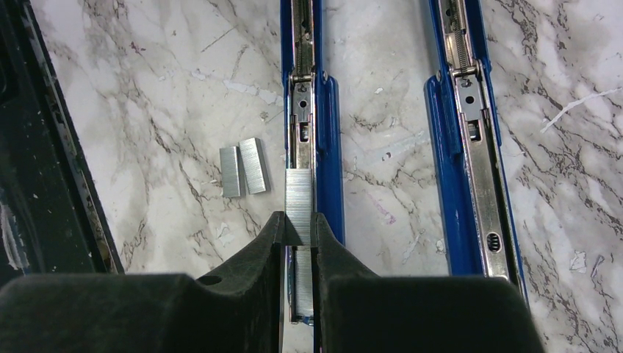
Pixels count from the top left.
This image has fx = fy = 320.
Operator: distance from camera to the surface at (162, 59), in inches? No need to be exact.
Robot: 9 in
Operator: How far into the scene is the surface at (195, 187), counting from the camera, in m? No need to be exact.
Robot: 0.22 m
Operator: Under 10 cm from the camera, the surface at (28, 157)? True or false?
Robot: False
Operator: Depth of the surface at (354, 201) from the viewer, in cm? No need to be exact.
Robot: 20 cm
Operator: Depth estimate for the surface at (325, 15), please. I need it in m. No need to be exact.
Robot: 0.20 m
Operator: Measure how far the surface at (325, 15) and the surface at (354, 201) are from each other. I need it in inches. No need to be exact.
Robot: 5 in
